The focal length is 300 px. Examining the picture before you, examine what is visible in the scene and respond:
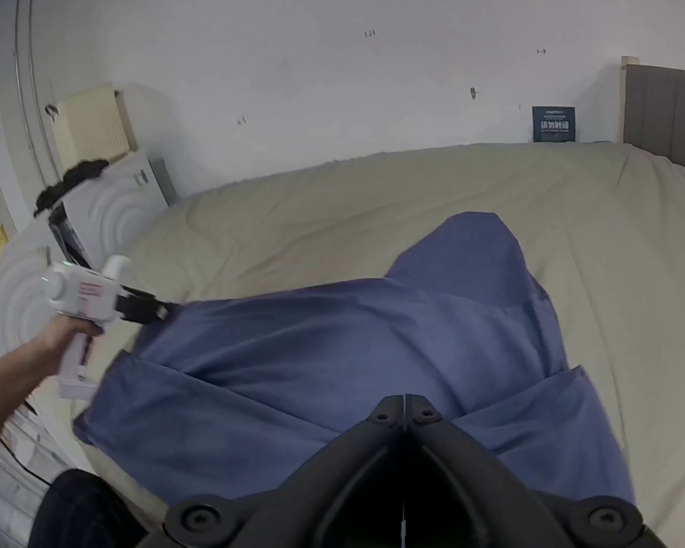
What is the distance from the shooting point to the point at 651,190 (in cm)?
36.0

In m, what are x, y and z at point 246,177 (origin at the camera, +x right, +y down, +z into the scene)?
(-0.483, -0.464, 1.377)

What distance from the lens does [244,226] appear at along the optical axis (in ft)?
2.382

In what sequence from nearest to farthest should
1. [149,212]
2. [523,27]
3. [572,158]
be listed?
[572,158] → [523,27] → [149,212]

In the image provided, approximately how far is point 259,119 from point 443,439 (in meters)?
1.380

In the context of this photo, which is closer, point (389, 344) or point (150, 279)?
point (389, 344)

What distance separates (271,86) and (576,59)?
47.20 inches

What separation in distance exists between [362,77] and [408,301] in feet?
3.337

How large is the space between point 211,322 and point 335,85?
1.017 metres

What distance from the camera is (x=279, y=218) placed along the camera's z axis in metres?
0.707

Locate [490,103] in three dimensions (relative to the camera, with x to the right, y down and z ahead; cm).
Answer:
(51.3, -63.4, 86.8)

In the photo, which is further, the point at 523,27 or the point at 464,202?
the point at 523,27

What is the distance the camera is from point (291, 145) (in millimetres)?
1211

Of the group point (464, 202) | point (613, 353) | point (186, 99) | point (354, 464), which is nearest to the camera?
point (354, 464)

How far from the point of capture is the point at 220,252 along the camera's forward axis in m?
0.638

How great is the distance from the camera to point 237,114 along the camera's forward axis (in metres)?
1.191

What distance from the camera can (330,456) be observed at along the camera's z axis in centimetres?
7.1

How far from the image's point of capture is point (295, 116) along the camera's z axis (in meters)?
1.125

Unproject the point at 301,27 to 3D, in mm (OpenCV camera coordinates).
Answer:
(-214, -942, 890)

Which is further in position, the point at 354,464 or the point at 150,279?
the point at 150,279

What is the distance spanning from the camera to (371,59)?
90.6 cm

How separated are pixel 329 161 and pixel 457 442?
1148 millimetres

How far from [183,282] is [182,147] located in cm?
118.2
